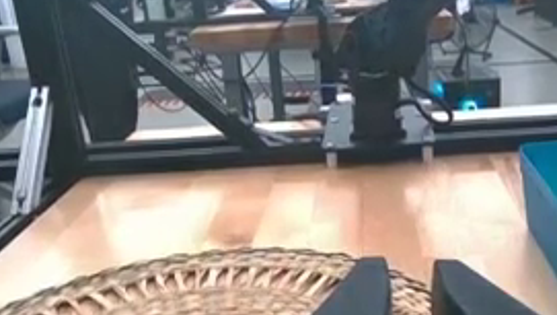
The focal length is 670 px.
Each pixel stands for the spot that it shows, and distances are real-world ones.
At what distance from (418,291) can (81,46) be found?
515mm

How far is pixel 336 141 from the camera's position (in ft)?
2.495

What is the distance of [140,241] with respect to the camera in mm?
619

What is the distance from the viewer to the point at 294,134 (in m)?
0.818

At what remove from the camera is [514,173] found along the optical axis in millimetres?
670

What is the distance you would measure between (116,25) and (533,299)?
54.6 cm

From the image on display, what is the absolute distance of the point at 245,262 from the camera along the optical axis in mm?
538

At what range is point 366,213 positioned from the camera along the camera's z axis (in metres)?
0.624

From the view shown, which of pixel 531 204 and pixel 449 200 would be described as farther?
pixel 449 200

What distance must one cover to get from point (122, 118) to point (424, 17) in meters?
0.400

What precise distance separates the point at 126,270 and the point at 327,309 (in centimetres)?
49.5

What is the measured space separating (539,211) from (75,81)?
0.553 meters

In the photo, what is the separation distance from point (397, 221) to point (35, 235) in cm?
35.0

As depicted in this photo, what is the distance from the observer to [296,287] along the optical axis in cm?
49.0

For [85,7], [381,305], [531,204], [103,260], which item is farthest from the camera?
[85,7]

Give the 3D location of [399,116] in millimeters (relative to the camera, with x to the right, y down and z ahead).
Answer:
(142, -47, 753)

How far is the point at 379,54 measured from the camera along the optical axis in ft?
2.320

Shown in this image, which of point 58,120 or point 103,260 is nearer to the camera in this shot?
point 103,260

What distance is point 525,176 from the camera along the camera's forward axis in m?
0.529

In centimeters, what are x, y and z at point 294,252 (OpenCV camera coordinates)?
(1.5, 7.9, 54.7)

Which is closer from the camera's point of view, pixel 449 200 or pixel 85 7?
pixel 449 200

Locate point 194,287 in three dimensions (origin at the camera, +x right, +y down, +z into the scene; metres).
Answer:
(-0.063, 0.099, 0.511)

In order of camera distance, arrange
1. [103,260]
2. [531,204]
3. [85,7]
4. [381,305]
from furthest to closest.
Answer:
1. [85,7]
2. [103,260]
3. [531,204]
4. [381,305]
